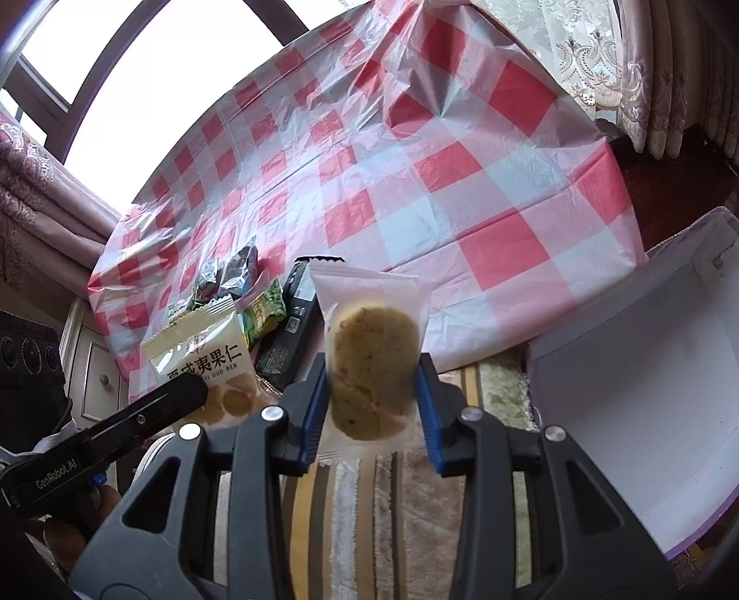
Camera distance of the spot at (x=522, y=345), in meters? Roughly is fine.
0.17 m from the camera.
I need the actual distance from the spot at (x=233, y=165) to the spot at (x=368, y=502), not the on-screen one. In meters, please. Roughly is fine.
Around 0.59 m.
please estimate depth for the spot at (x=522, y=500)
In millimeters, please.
It's 92 mm away.
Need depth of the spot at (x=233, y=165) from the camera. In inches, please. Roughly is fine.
Around 19 in.
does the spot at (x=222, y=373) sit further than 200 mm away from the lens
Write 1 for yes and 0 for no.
0
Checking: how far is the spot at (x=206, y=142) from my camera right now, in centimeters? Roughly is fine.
Maybe 50 cm.
